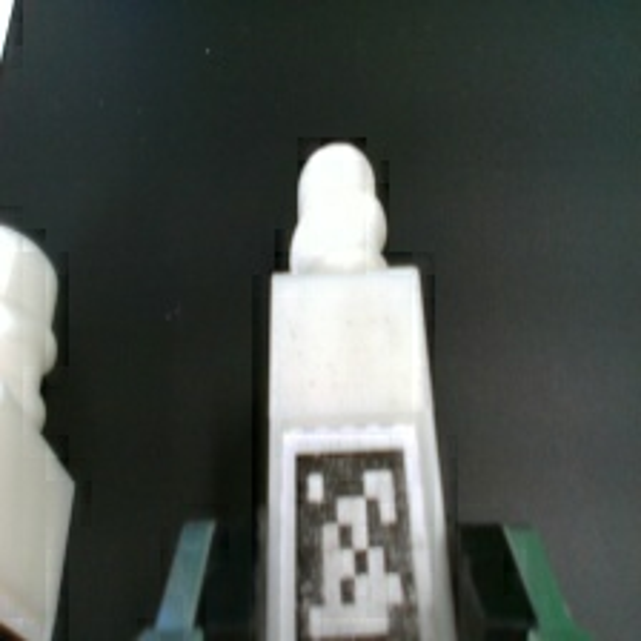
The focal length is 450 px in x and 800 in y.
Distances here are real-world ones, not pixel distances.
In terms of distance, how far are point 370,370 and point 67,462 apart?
0.08 metres

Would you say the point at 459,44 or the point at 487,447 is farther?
the point at 459,44

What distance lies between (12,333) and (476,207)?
0.397ft

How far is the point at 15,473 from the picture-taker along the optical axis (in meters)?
0.09

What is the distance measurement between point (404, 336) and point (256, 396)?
0.05 meters

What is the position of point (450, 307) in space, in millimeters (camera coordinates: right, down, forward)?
(35, -1, 125)

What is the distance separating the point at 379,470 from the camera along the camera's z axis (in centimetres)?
7.6

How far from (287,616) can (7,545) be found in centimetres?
5.9

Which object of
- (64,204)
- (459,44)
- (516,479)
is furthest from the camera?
(459,44)

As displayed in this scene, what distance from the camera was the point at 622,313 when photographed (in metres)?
0.13

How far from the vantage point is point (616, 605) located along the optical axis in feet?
0.34

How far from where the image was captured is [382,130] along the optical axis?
146 millimetres

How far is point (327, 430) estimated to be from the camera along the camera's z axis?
0.253ft

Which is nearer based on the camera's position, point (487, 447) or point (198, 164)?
point (487, 447)

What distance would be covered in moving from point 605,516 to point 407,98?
89mm

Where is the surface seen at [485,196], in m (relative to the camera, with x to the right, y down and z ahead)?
(0.049, -0.020, 0.138)

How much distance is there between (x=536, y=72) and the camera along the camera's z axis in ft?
0.51

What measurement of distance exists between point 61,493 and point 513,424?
11.0 centimetres

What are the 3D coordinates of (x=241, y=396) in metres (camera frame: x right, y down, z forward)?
(-0.022, 0.012, 0.117)

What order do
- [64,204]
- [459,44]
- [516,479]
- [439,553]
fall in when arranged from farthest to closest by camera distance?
[459,44] → [64,204] → [516,479] → [439,553]

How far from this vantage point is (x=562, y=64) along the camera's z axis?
0.510 feet

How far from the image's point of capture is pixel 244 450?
112 mm
